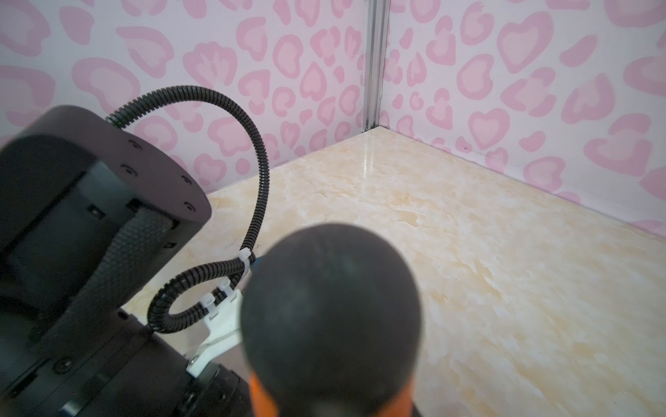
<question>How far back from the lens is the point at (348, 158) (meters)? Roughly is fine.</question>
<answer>0.50 m</answer>
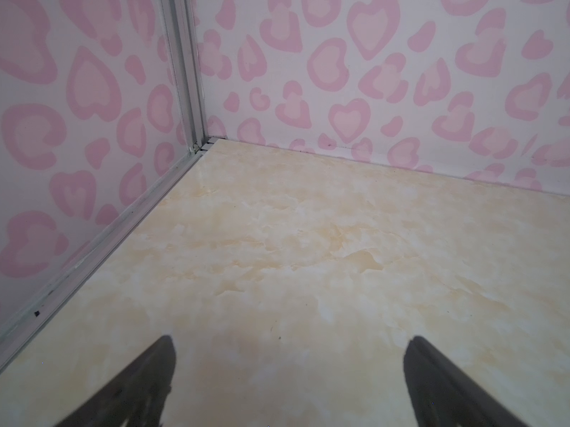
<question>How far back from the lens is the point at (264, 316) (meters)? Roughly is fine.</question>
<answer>0.21 m</answer>
